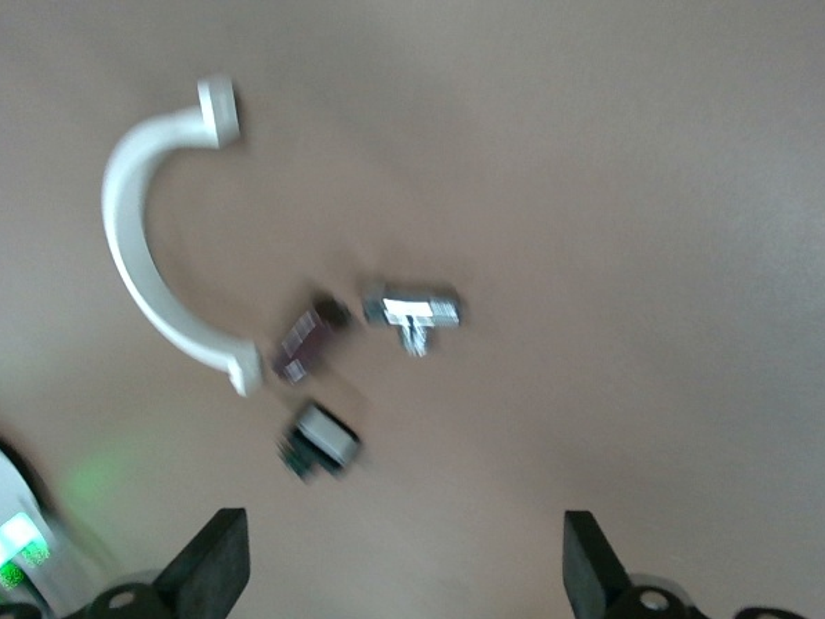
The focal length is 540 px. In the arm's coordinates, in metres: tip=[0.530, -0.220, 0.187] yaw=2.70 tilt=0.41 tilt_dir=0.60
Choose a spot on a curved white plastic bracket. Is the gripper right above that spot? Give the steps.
Curved white plastic bracket: at (209, 125)
Spot straight below the gripper: (487, 306)
Gap right in the image ~ -0.156 m
Gap up in the image ~ 0.109 m
Image right, in the arm's axes = (cos(yaw), sin(yaw)) = (cos(2.70), sin(2.70)) = (-0.904, 0.427)
Image up, in the arm's axes = (-sin(yaw), cos(yaw)) = (-0.427, -0.904)
Move = gap right * image right + gap up * image up = -0.156 * (-0.904, 0.427) + 0.109 * (-0.427, -0.904) = (0.094, -0.165) m
Goal = tip + move = (0.530, -0.220) + (0.094, -0.165) = (0.624, -0.385) m
Length of the move = sqrt(0.094**2 + (-0.165)**2) = 0.190 m
Lined up (within 0.02 m)? 0.190 >= 0.02, so no
